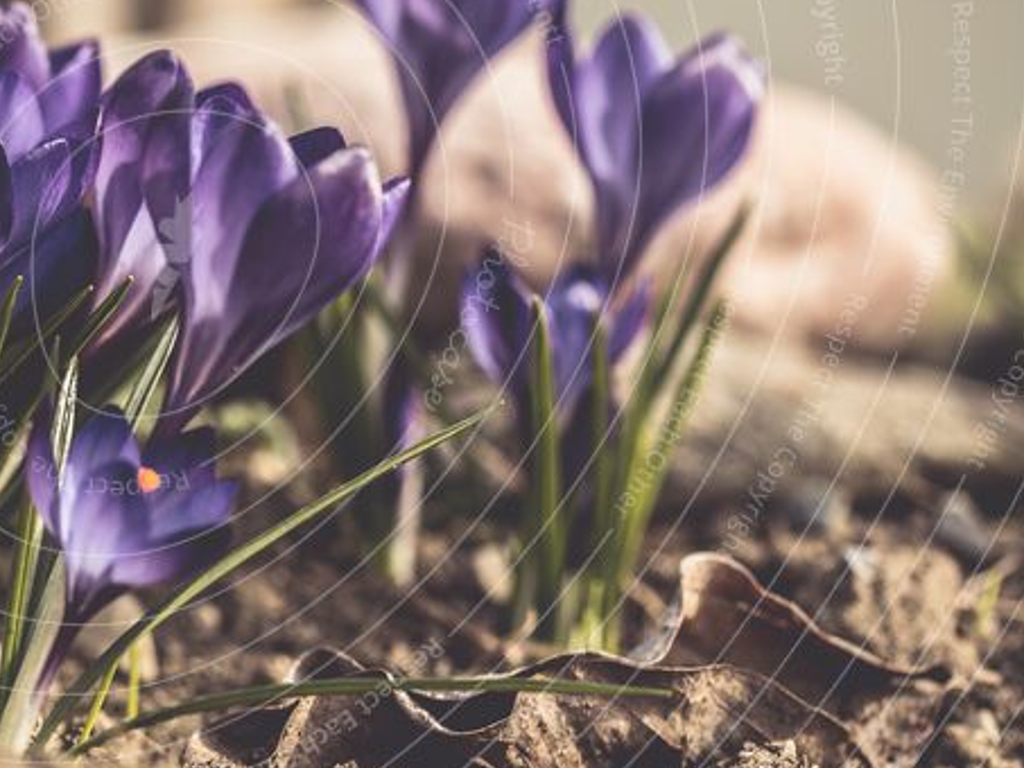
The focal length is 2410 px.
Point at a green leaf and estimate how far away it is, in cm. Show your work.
Position in the image: (362, 690)
Edges: (68, 748), (665, 690)
Size in the image = sqrt((665 - 68)^2 + (748 - 690)^2) = 600 px
Physical size ≈ 9.9 cm
Distance from the camera = focal length * physical size / size in the image = 2410 * 9.9 / 600 = 39.8 cm
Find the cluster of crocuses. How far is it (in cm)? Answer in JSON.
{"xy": [50, 285], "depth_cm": 40.2}
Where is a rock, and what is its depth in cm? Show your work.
Position in the image: (532, 186)
Edges: (111, 50), (946, 267)
Size in the image = sqrt((946 - 111)^2 + (267 - 50)^2) = 863 px
Physical size ≈ 25.0 cm
Distance from the camera = focal length * physical size / size in the image = 2410 * 25.0 / 863 = 69.8 cm
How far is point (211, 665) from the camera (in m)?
0.49
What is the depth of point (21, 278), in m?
0.40
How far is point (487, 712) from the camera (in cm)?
43.1
